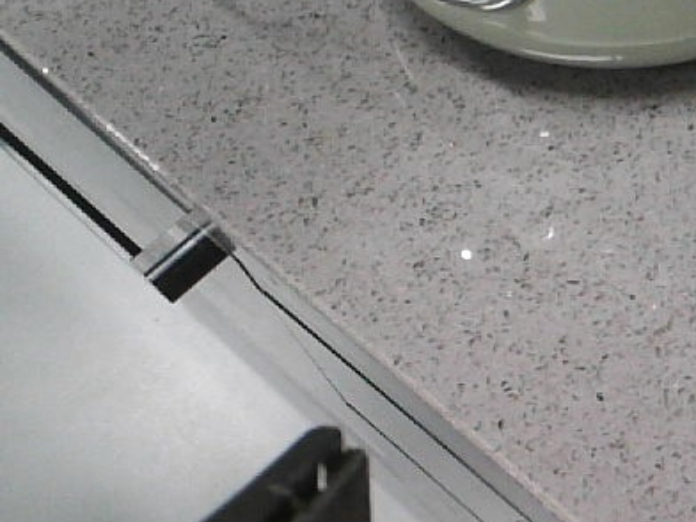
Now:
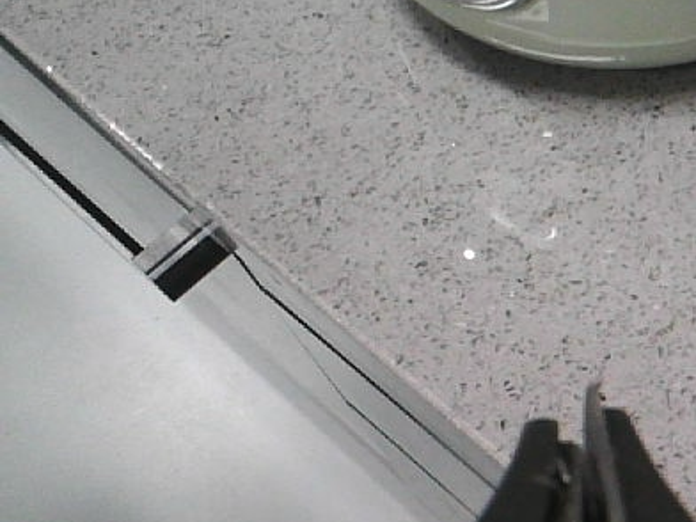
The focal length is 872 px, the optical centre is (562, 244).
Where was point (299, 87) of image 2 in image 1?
[296, 88]
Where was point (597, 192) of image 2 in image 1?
[594, 192]
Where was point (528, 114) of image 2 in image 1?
[525, 114]
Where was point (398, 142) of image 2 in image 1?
[395, 143]
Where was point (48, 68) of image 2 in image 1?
[45, 69]
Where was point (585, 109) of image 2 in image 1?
[581, 108]
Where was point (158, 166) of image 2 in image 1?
[155, 167]
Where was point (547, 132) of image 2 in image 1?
[544, 131]
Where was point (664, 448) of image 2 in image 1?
[662, 448]
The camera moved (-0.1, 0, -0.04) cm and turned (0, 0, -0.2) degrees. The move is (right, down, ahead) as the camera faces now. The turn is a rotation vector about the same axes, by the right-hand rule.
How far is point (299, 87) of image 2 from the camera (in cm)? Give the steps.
In image 1: (296, 88)
Lens distortion: small
With the camera's turn undone = (296, 88) rotated by (0, 0, 0.2) degrees = (297, 87)
Disparity in x = 297 - 299 = -2 px, too small to triangulate
Depth ≈ 37.6 cm
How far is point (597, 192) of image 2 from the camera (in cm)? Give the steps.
In image 1: (594, 192)
Lens distortion: small
With the camera's turn undone = (594, 192) rotated by (0, 0, 0.2) degrees = (594, 192)
Disparity in x = 594 - 597 = -3 px, too small to triangulate
Depth ≈ 34.0 cm
